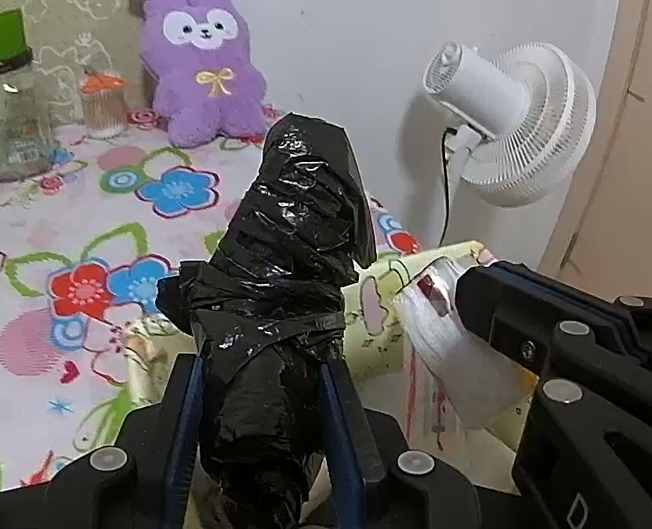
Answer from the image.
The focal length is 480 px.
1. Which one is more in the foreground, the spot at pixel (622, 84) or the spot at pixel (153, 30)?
Out of the spot at pixel (622, 84) and the spot at pixel (153, 30), closest to the camera is the spot at pixel (153, 30).
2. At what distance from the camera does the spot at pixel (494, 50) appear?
The camera sees the spot at pixel (494, 50) at a depth of 85.1cm.
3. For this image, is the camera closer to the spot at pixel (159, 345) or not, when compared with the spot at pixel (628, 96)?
Yes.
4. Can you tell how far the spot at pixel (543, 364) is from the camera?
The camera is separated from the spot at pixel (543, 364) by 10.0cm.
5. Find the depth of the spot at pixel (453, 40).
The spot at pixel (453, 40) lies at roughly 79.2cm from the camera.
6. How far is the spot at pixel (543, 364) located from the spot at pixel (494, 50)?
A string stretched from the spot at pixel (543, 364) to the spot at pixel (494, 50) would measure 91.9cm.
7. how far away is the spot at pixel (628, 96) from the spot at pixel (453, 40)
The direct distance between the spot at pixel (453, 40) and the spot at pixel (628, 96) works out to 52.1cm.
